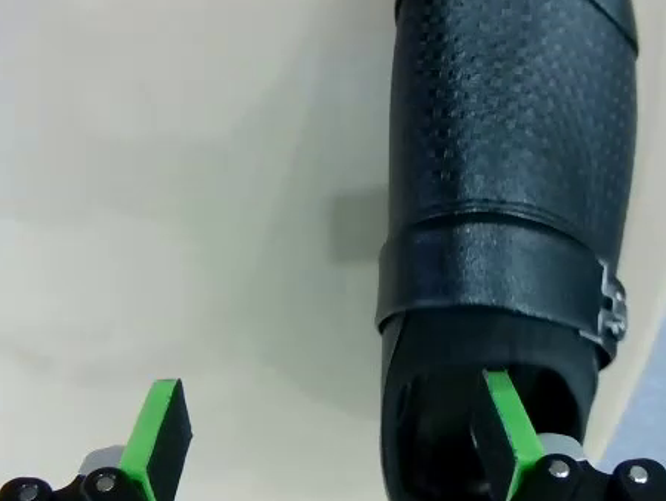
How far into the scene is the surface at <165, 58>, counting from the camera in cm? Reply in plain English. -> It's 21.1 cm away.
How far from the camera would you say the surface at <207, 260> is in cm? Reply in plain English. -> Close to 24.6 cm.
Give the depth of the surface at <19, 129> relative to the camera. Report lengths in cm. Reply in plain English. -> It's about 24.0 cm away.
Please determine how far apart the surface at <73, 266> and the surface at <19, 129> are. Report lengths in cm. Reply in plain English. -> About 7.8 cm apart.
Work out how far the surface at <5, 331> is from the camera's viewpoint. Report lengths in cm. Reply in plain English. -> That's 30.3 cm.
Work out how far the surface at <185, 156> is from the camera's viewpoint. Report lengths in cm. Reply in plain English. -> Looks like 22.7 cm.
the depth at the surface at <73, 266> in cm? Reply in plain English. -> The camera is 26.6 cm from the surface at <73, 266>.
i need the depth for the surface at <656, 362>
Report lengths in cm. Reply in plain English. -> 118.6 cm, roughly.
